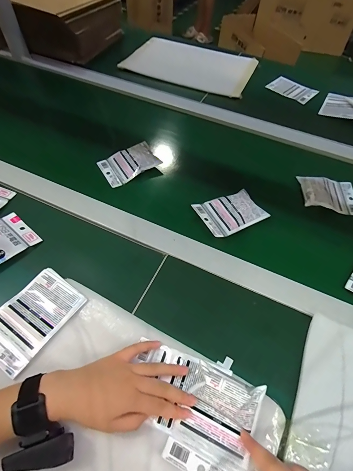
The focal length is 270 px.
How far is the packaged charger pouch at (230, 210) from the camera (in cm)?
56.5
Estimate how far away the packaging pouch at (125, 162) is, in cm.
65.2
